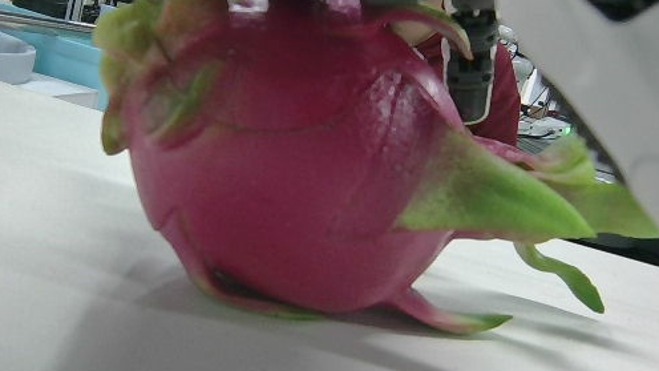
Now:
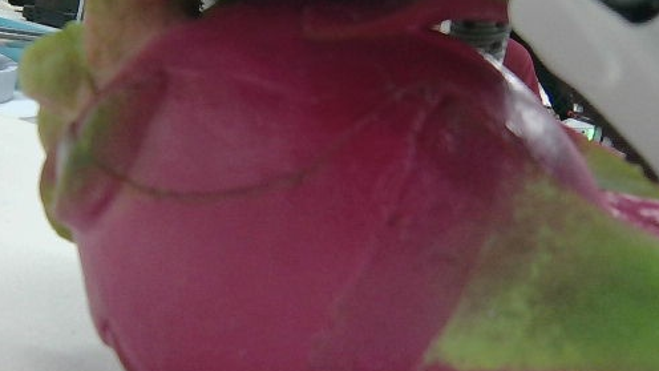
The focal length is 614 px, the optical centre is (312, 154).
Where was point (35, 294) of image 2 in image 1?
[107, 222]
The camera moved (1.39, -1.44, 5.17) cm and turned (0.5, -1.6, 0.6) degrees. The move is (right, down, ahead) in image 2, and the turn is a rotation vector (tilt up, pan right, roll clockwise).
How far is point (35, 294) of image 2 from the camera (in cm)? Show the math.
In image 1: (107, 222)
Lens distortion: small
With the camera's turn undone = (107, 222) rotated by (-0.5, 1.6, -0.6) degrees = (126, 229)
Disparity in x = 126 − 35 = 91 px
Pixels from centre = 126 − 312 = -186 px
Depth = (focal length × move right − pixels from centre × move ahead) ÷ disparity = (614 × 1.39 − (-186) × 5.17) ÷ 91 = (853.46 − (-961.62)) ÷ 91 = 1815.08 ÷ 91 = 19.9 cm
